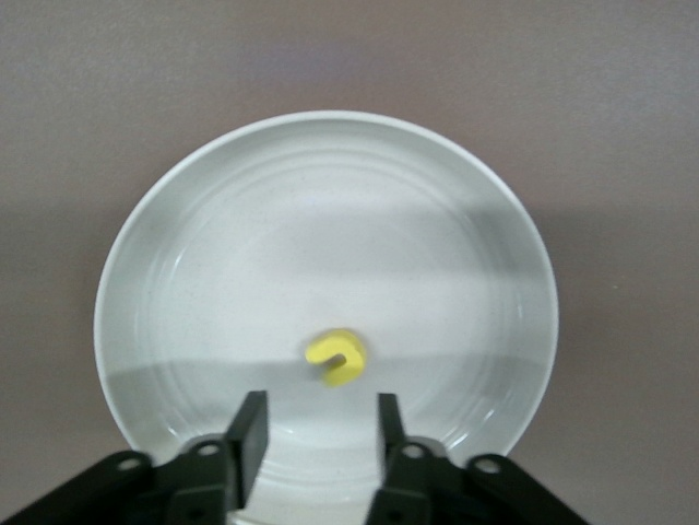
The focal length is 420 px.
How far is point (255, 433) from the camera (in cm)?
14.0
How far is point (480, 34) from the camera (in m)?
0.18
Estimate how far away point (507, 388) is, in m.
0.20
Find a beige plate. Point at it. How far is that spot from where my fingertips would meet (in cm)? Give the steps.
Where the fingertips would meet: pixel (324, 418), depth ~ 16.4 cm
Beige plate: pixel (459, 219), depth ~ 18.6 cm
Ahead = object depth - fingertip depth = 18.6 - 16.4 = 2.2 cm
Right of the fingertips ~ 5.8 cm
Down from the fingertips ~ -7.9 cm
Distance = sqrt(ahead**2 + right**2 + down**2) = sqrt(2.2**2 + 5.8**2 + (-7.9)**2) = 10.0 cm
